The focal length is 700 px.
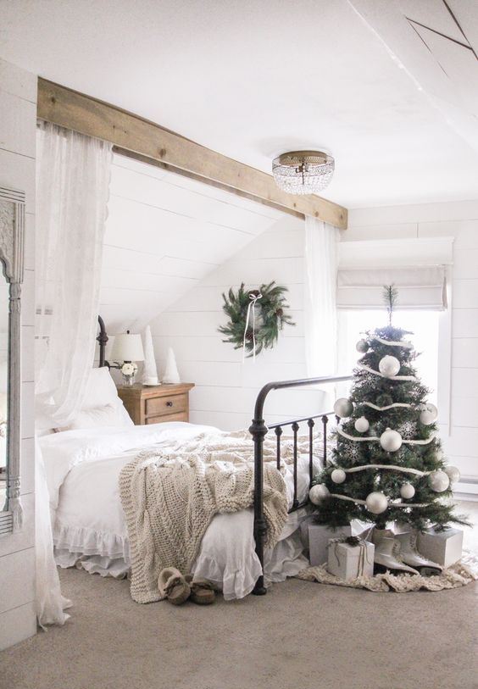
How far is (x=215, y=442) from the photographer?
4469mm

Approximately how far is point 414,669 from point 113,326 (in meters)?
4.32

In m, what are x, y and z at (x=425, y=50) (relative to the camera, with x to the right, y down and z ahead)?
(0.47, -0.75, 1.79)

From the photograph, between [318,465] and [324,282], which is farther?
[324,282]

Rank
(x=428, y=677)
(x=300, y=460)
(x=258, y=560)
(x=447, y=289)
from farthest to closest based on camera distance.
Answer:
(x=447, y=289), (x=300, y=460), (x=258, y=560), (x=428, y=677)

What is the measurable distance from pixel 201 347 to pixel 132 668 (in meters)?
4.10

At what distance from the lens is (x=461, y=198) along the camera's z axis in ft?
18.9

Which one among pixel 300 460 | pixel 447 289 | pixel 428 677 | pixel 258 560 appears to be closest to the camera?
pixel 428 677

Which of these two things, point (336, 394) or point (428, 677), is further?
point (336, 394)

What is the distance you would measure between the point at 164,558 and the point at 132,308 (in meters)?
3.16

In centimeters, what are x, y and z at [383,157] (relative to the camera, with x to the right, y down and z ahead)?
(92, -119, 447)

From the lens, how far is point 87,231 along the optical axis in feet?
11.4

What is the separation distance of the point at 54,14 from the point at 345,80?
4.20 ft

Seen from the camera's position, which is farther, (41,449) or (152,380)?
(152,380)

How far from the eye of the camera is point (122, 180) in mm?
4566

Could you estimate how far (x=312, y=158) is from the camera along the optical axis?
430 centimetres

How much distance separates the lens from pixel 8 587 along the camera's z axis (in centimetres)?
292

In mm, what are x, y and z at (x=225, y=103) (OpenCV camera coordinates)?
(-69, -1186, 3473)

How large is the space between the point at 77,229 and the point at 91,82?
68cm

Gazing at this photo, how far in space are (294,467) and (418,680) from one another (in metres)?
1.38

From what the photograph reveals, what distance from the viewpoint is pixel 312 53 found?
2.80 meters

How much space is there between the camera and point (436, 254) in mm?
5871

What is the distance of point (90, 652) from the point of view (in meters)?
2.87
